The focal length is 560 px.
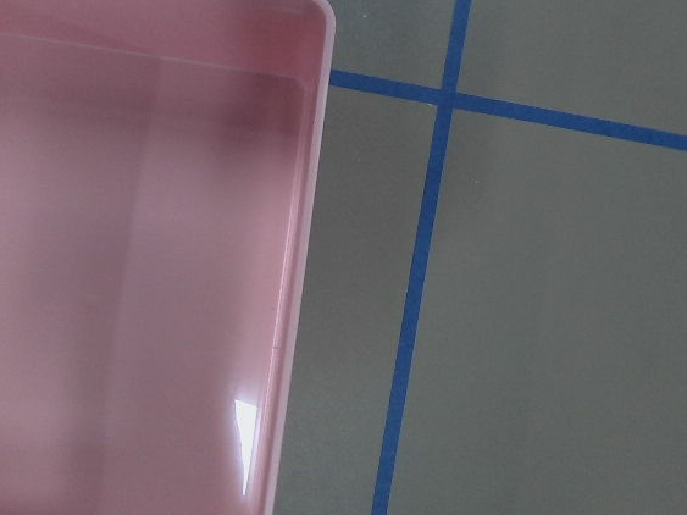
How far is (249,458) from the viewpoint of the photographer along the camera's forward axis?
13.84 inches

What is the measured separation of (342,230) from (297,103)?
0.083m

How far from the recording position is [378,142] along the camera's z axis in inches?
13.90

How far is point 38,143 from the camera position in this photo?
336 mm

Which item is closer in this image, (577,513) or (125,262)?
(125,262)

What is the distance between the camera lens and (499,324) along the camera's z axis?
1.190ft

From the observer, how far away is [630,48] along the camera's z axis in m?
0.362

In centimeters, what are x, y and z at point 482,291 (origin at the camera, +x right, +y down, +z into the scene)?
(8.9, 2.2, 36.1)

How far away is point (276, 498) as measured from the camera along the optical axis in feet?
1.168

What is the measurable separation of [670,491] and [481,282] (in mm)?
192

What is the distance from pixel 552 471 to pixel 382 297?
0.527ft

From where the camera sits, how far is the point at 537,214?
36.2 cm

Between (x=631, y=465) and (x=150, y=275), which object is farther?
(x=631, y=465)

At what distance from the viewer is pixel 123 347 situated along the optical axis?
0.343m

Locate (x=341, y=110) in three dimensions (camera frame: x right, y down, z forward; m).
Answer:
(-0.002, -0.092, 0.351)

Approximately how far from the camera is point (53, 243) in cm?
33.9

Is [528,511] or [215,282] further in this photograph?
[528,511]

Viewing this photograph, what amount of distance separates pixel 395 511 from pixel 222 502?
10.9cm

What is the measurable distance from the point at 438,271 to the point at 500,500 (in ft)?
0.509

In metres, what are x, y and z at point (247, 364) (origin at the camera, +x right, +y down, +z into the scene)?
(-0.059, 0.066, 0.350)

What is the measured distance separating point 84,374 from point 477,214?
0.856ft
